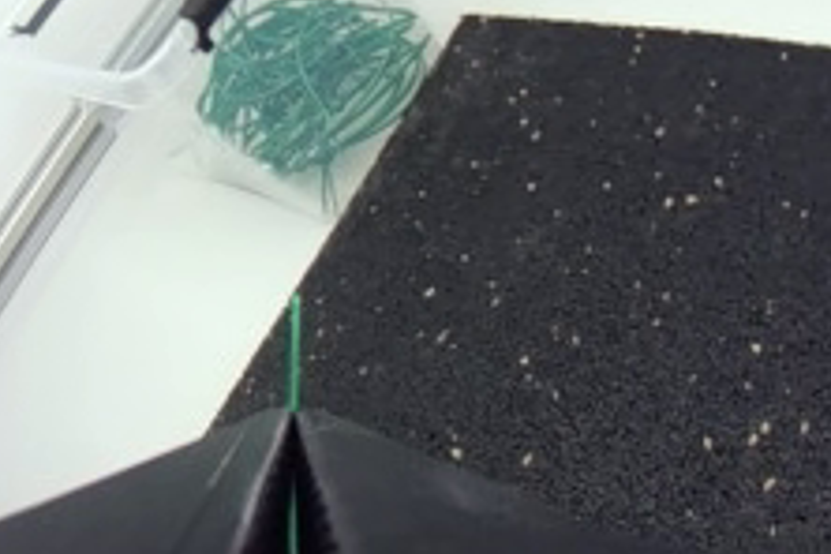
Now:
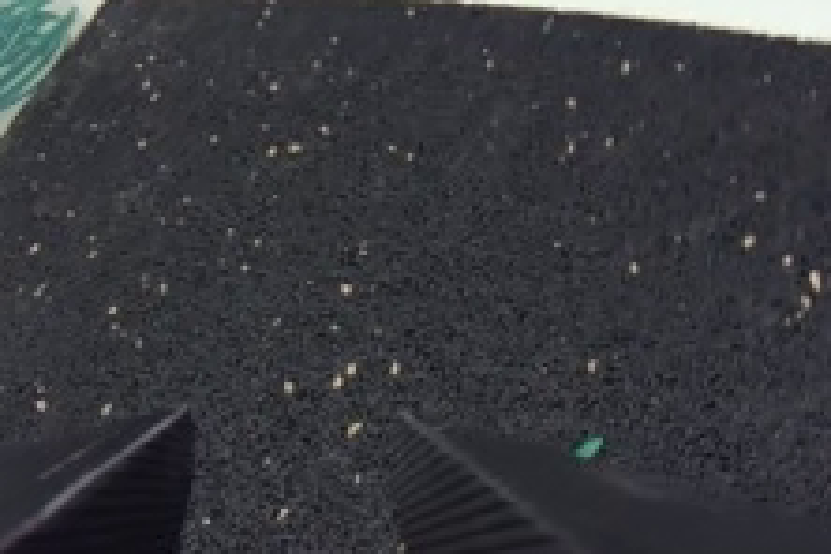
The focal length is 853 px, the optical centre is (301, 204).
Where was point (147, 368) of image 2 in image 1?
[566, 420]
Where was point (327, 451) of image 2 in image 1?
[745, 504]
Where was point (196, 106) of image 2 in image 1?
[582, 148]
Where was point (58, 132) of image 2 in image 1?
[435, 169]
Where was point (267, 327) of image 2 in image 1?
[684, 383]
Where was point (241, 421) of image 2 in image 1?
[664, 474]
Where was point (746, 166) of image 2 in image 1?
out of view
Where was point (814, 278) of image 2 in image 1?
out of view
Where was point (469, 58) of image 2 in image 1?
out of view
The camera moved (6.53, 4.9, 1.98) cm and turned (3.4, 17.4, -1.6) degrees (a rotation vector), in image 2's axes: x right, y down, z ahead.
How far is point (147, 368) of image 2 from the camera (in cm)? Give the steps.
Same point in image 1: (566, 420)
Lens distortion: too large to triangulate
Depth by eye ≈ 33.7 cm
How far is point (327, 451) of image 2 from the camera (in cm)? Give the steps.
Same point in image 1: (745, 504)
Lens distortion: too large to triangulate
Depth by eye ≈ 28.4 cm
